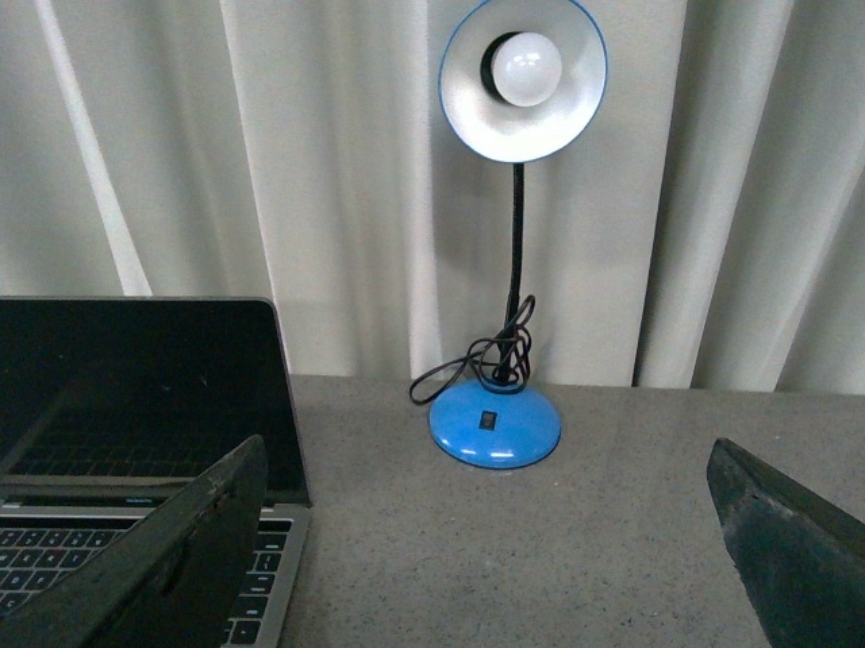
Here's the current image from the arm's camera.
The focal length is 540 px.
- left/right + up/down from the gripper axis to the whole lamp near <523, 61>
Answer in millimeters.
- It's 52mm to the right and 46mm up in the gripper's frame.
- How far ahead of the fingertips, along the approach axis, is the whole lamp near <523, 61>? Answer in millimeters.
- 332mm ahead.
